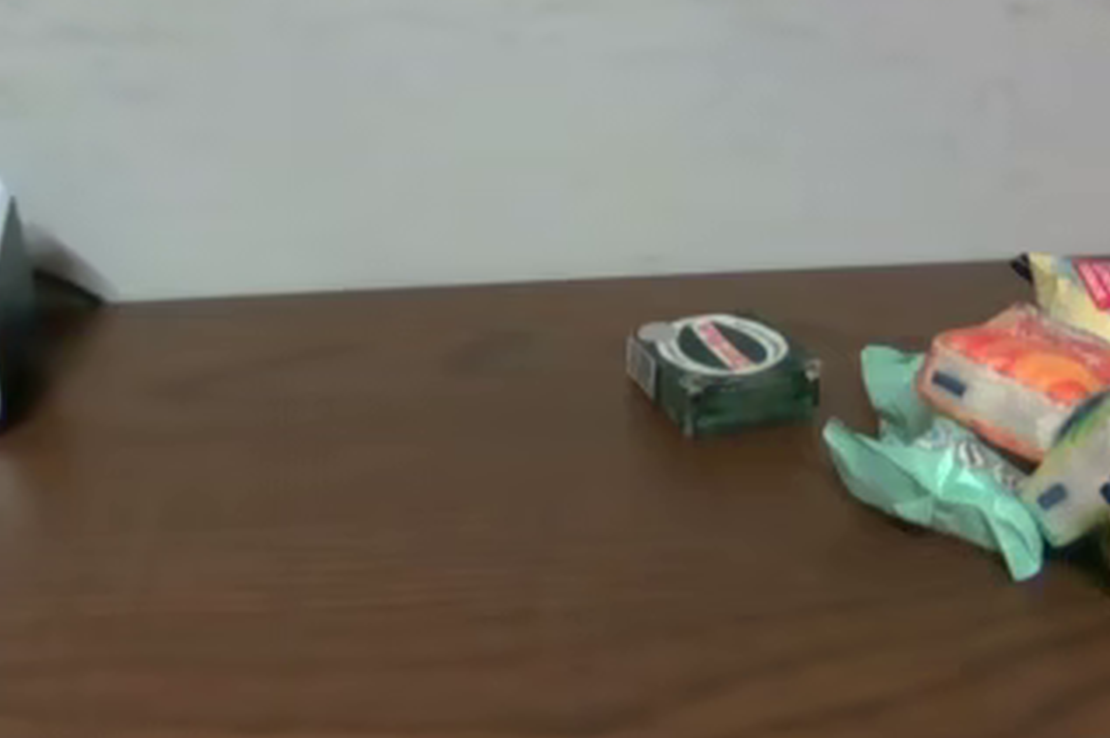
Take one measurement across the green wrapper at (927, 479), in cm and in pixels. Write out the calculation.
True span ≈ 4.1 cm
Edge pixels: (888, 513), (976, 438)
Span in the image = √((976 − 888)² + (513 − 438)²) = 116 px
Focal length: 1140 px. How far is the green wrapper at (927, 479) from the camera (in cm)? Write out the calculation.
Depth = focal length × true span ÷ span in the image = 1140 × 4.1 ÷ 116 = 40.3 cm
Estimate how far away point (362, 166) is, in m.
0.57
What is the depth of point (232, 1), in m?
0.53
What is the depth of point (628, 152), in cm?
57.8
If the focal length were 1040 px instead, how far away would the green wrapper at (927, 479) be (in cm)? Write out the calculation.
Depth = focal length × true span ÷ span in the image = 1040 × 4.1 ÷ 116 = 36.8 cm
